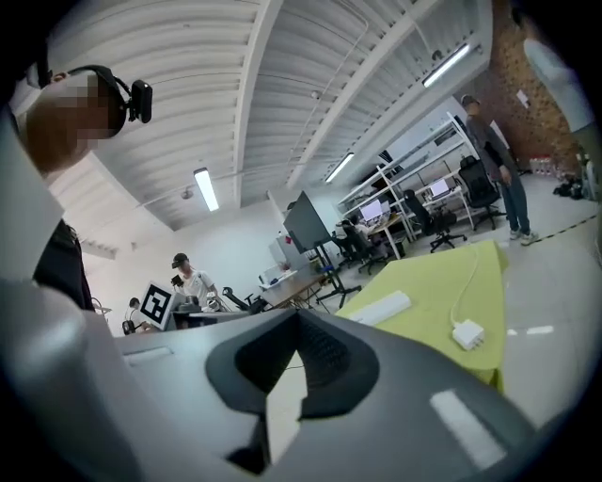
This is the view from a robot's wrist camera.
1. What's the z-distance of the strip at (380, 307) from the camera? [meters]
~0.439 meters
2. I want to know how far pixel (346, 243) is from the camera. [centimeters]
~329.8 centimeters
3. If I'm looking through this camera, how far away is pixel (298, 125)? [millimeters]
~2009 millimeters
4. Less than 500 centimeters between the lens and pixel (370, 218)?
yes
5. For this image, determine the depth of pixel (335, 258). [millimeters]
~4090 millimeters
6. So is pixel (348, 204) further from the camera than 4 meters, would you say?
yes
